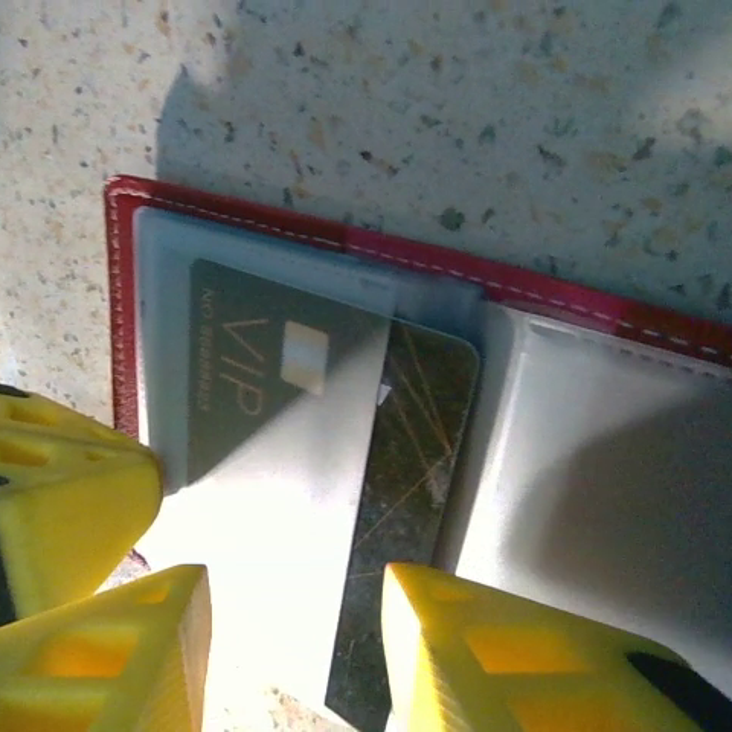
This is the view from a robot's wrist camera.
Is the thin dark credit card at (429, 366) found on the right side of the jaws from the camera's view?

yes

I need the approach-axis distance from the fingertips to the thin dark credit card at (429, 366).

approximately 0.9 centimetres

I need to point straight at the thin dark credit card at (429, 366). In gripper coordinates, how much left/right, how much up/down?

1.9 centimetres right, then 3.5 centimetres up

